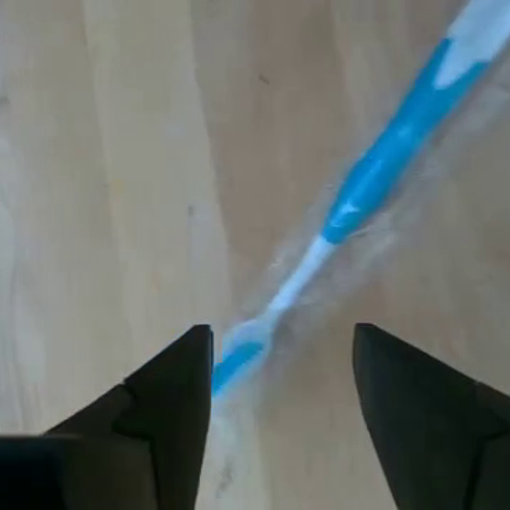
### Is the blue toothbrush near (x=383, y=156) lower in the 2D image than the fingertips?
no

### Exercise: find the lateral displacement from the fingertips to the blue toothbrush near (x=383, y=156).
right 0.031 metres

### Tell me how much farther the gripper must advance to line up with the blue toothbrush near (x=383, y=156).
0.035 metres

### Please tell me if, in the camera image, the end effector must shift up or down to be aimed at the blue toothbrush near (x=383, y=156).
up

